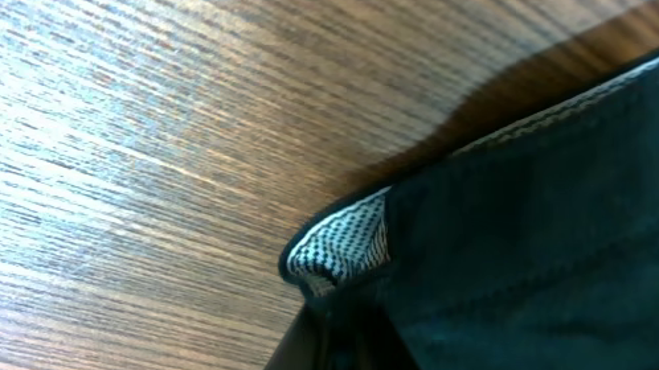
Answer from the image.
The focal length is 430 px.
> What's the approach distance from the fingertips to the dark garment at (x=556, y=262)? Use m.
0.011 m.
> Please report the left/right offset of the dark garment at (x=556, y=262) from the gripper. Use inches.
2.0 in to the right.
